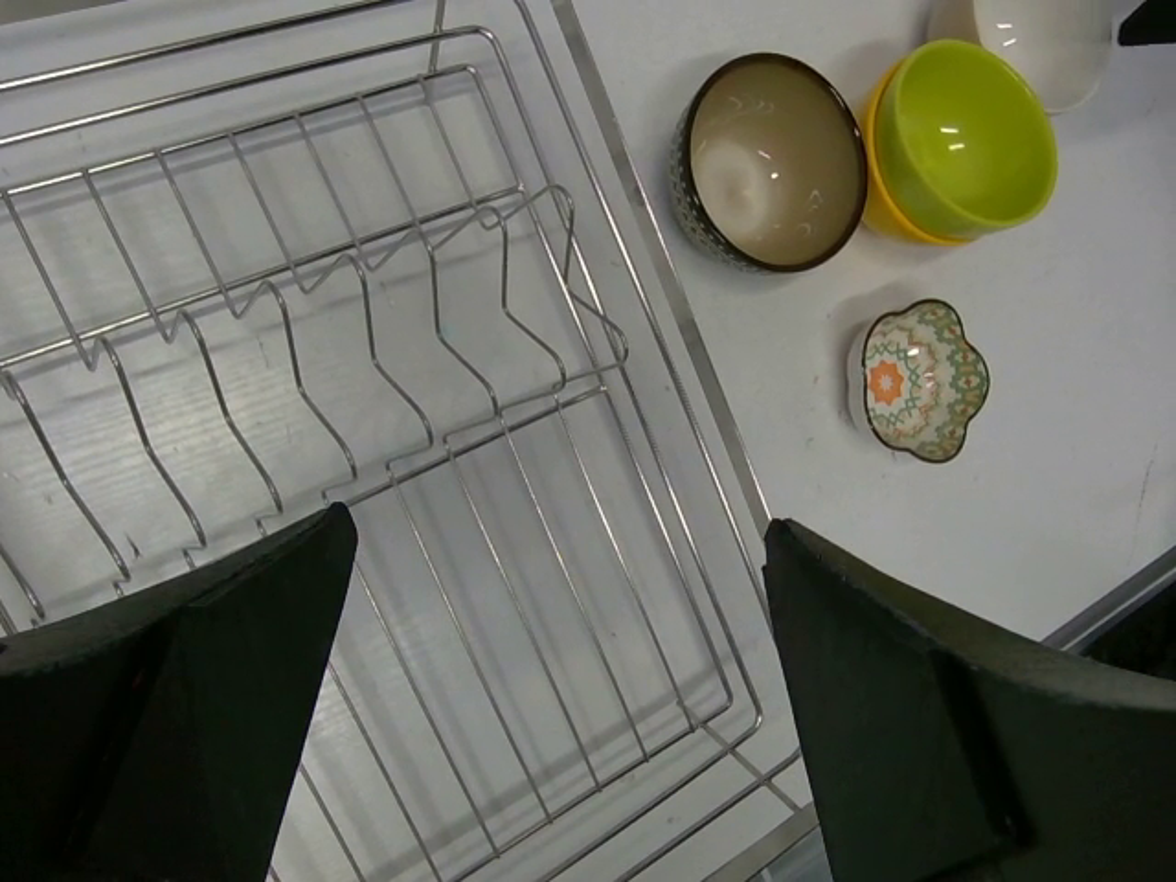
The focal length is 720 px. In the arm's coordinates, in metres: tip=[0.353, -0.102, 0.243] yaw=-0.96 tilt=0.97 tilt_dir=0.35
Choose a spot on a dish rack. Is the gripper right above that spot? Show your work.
Dish rack: at (324, 261)
Going straight down, the gripper lands at: (418, 495)
Offset right in the image ≈ -0.048 m
Offset up in the image ≈ 0.114 m
Image right, in the arm's axes = (cos(yaw), sin(yaw)) = (cos(-0.96), sin(-0.96)) = (0.574, -0.819)
Image up, in the arm's axes = (-sin(yaw), cos(yaw)) = (0.819, 0.574)
Move = offset right * image right + offset up * image up = -0.048 * (0.574, -0.819) + 0.114 * (0.819, 0.574) = (0.066, 0.105) m
Goal = tip + move = (0.353, -0.102) + (0.066, 0.105) = (0.419, 0.003) m
Length of the move = sqrt(0.066^2 + 0.105^2) = 0.124 m
Lined up (within 0.02 m)? 0.124 >= 0.02, so no
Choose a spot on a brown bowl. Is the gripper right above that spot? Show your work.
Brown bowl: at (768, 147)
Going straight down, the gripper lands at: (418, 495)
Offset right in the image ≈ 0.193 m
Offset up in the image ≈ 0.203 m
Image right, in the arm's axes = (cos(yaw), sin(yaw)) = (cos(-0.96), sin(-0.96)) = (0.574, -0.819)
Image up, in the arm's axes = (-sin(yaw), cos(yaw)) = (0.819, 0.574)
Move = offset right * image right + offset up * image up = 0.193 * (0.574, -0.819) + 0.203 * (0.819, 0.574) = (0.277, -0.042) m
Goal = tip + move = (0.353, -0.102) + (0.277, -0.042) = (0.630, -0.144) m
Length of the move = sqrt(0.277^2 + (-0.042)^2) = 0.280 m
Lined up (within 0.02 m)? 0.280 >= 0.02, so no
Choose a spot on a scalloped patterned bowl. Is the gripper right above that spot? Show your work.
Scalloped patterned bowl: at (915, 372)
Going straight down, the gripper lands at: (418, 495)
Offset right in the image ≈ 0.316 m
Offset up in the image ≈ 0.080 m
Image right, in the arm's axes = (cos(yaw), sin(yaw)) = (cos(-0.96), sin(-0.96)) = (0.574, -0.819)
Image up, in the arm's axes = (-sin(yaw), cos(yaw)) = (0.819, 0.574)
Move = offset right * image right + offset up * image up = 0.316 * (0.574, -0.819) + 0.080 * (0.819, 0.574) = (0.247, -0.213) m
Goal = tip + move = (0.353, -0.102) + (0.247, -0.213) = (0.600, -0.315) m
Length of the move = sqrt(0.247^2 + (-0.213)^2) = 0.326 m
Lined up (within 0.02 m)? 0.326 >= 0.02, so no
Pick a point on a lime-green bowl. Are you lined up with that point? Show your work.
Lime-green bowl: at (965, 136)
Going straight down, the gripper lands at: (418, 495)
Offset right in the image ≈ 0.312 m
Offset up in the image ≈ 0.217 m
Image right, in the arm's axes = (cos(yaw), sin(yaw)) = (cos(-0.96), sin(-0.96)) = (0.574, -0.819)
Image up, in the arm's axes = (-sin(yaw), cos(yaw)) = (0.819, 0.574)
Move = offset right * image right + offset up * image up = 0.312 * (0.574, -0.819) + 0.217 * (0.819, 0.574) = (0.357, -0.131) m
Goal = tip + move = (0.353, -0.102) + (0.357, -0.131) = (0.710, -0.233) m
Length of the move = sqrt(0.357^2 + (-0.131)^2) = 0.380 m
Lined up (within 0.02 m)? 0.380 >= 0.02, so no
